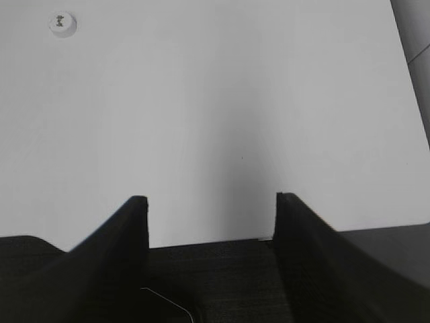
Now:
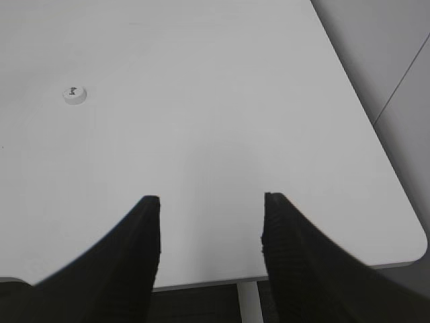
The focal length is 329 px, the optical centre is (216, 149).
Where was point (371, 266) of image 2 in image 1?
[381, 230]
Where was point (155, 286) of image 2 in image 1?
[168, 246]
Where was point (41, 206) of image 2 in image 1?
[48, 164]
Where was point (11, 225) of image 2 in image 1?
[22, 183]
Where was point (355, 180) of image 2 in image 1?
[380, 137]
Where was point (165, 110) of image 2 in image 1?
[172, 45]
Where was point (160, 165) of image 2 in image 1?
[168, 118]
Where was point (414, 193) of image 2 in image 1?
out of view
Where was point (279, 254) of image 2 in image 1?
on the gripper
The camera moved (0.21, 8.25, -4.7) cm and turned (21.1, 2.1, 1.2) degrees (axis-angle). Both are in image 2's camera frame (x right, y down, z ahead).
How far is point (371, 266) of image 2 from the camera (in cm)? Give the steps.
Match in image 1: (381, 230)
Lens distortion: small
Corrected for the turn = (381, 230) rotated by (-21.1, -2.1, -1.2) degrees = (397, 371)
Parallax in y = 371 - 266 = 105 px
Pixels from centre = 371 - 149 = 222 px
Depth = (focal length * move down - pixels from centre * move ahead) / parallax = (329 * 8.25 - 222 * (-4.7)) / 105 = (2714.25 - (-1043.4)) / 105 = 3757.65 / 105 = 35.8 cm
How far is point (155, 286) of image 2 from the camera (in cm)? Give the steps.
Match in image 1: (168, 246)
Lens distortion: small
Corrected for the turn = (168, 246) rotated by (-21.1, -2.1, -1.2) degrees = (148, 405)
Parallax in y = 405 - 286 = 119 px
Pixels from centre = 405 - 149 = 256 px
Depth = (focal length * move down - pixels from centre * move ahead) / parallax = (329 * 8.25 - 256 * (-4.7)) / 119 = (2714.25 - (-1203.2)) / 119 = 3917.45 / 119 = 32.9 cm
